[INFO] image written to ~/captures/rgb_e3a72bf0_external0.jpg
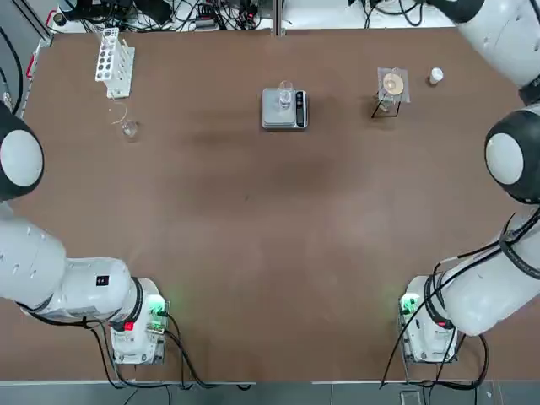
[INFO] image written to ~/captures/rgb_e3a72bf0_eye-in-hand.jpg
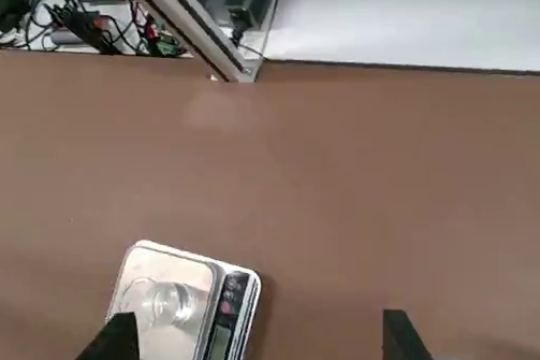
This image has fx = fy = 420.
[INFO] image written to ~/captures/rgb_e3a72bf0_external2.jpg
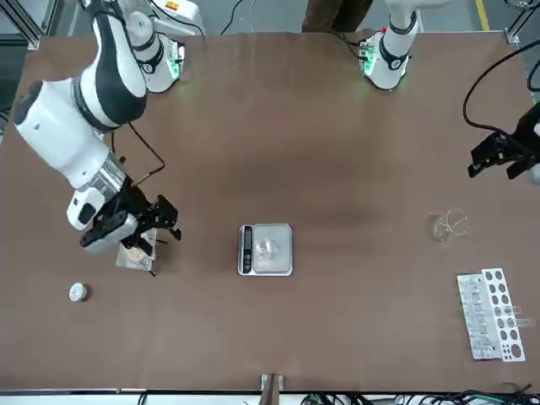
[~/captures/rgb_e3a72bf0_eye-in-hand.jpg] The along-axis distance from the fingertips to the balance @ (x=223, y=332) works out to 13.2 inches.
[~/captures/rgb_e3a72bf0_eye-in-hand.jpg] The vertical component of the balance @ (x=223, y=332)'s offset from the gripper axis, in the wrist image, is 7.4 inches down.
